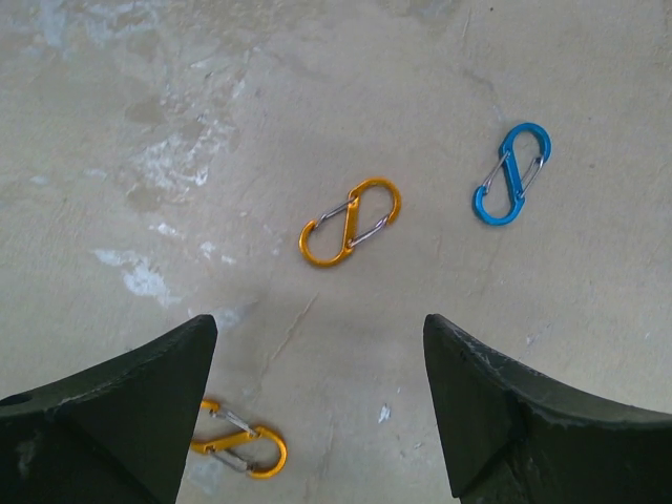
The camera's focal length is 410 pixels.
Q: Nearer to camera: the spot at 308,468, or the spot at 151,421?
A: The closer one is the spot at 151,421.
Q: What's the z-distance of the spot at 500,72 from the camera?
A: It's 19.1 cm away.
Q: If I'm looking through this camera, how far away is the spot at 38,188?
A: 17.2 cm, roughly.
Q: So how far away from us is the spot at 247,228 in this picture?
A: The depth is 18.2 cm.
